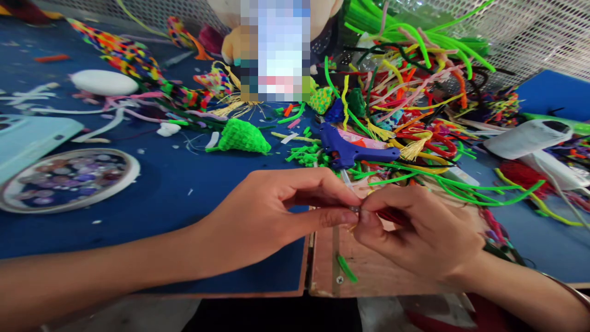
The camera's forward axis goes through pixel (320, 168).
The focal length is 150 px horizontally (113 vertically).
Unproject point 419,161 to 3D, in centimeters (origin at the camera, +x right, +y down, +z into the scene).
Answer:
(18.0, -1.6, 26.9)

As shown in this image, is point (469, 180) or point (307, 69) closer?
point (469, 180)

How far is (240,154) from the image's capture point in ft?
0.649

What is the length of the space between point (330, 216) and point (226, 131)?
0.166 m

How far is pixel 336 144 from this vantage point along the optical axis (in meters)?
0.205

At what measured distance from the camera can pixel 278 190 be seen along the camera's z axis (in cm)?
8.5

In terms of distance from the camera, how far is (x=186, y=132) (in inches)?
7.98

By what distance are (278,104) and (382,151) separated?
228 millimetres

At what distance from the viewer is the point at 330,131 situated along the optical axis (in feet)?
0.710

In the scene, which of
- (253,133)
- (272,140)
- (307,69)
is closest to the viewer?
(253,133)

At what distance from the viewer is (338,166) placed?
192mm

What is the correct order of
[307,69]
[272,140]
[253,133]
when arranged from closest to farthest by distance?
1. [253,133]
2. [272,140]
3. [307,69]

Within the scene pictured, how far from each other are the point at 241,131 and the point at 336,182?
144 millimetres

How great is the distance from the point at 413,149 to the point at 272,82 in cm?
39.8

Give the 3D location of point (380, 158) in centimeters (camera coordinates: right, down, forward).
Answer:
(8.7, -1.7, 21.4)

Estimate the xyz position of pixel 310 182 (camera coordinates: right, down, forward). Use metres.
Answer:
(-0.006, 0.012, 0.092)

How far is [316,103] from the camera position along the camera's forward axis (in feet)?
0.886

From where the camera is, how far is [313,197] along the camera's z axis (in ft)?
0.391

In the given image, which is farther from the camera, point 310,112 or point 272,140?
point 310,112

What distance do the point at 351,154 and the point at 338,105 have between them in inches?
5.52

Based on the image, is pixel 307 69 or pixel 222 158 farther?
pixel 307 69

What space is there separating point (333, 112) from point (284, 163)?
6.26 inches

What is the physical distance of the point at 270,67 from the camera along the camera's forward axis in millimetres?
377
